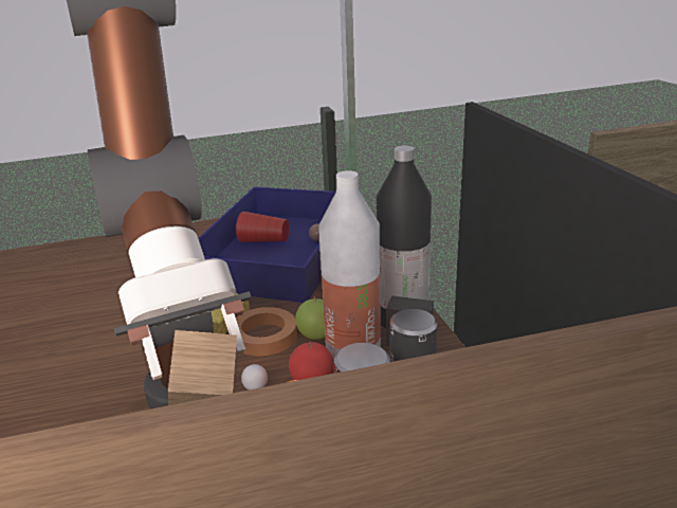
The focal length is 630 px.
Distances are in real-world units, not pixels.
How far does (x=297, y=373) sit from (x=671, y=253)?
624 mm

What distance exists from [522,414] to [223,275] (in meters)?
0.294

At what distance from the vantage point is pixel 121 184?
1.967 ft

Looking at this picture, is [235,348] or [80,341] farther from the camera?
[80,341]

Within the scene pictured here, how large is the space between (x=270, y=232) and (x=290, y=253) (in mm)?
64

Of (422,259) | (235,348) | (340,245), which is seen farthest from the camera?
(422,259)

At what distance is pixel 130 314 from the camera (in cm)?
56.9

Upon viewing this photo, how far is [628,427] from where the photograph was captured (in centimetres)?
53.2

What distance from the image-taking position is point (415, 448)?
0.476 m

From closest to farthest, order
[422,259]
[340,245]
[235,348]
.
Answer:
[235,348] < [340,245] < [422,259]

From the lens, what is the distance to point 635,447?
0.545m

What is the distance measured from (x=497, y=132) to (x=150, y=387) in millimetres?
998

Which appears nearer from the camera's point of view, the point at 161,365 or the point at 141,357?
the point at 161,365

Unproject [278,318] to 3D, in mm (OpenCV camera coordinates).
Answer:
(-105, 113, 1098)

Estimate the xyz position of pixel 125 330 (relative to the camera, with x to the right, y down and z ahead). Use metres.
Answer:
(-0.200, 0.072, 0.574)

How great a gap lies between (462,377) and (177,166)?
1.137 feet

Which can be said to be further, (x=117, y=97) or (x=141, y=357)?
(x=141, y=357)

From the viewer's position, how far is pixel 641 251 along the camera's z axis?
1.097 meters

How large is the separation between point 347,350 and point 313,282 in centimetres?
36.5

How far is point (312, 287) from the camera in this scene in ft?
3.927

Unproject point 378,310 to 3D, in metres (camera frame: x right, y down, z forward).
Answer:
(0.060, 0.087, 0.964)

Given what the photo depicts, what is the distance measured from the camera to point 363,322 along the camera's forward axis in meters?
0.946

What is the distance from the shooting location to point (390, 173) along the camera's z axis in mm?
989
